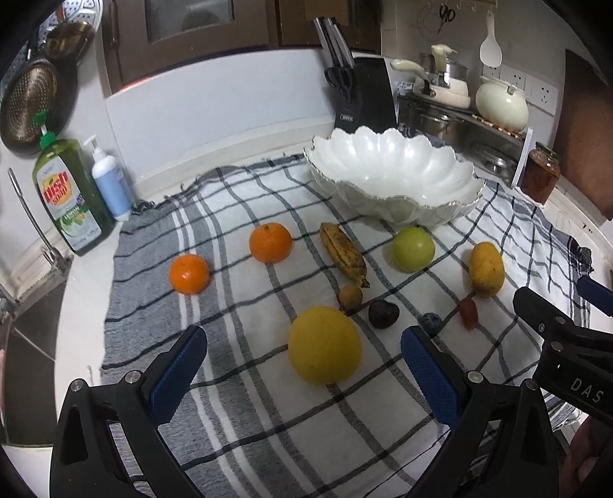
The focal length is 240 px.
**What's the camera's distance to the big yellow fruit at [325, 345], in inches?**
6.0 in.

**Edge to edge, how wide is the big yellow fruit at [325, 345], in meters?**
0.054 m.

